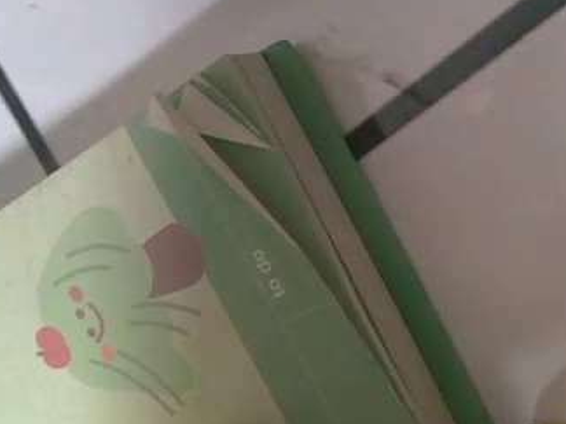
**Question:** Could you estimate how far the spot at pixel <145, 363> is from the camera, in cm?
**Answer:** Looks like 9.8 centimeters.

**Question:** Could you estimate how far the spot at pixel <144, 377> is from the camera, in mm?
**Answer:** It's 99 millimeters away.

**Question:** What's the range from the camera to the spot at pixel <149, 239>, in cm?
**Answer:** 9.3 centimeters, roughly.

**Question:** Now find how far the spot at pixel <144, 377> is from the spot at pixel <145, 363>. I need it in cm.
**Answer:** They're about 0.2 centimeters apart.

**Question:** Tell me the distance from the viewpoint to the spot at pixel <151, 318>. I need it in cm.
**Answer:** It's about 9.6 centimeters away.

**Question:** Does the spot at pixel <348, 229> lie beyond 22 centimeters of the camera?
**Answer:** no

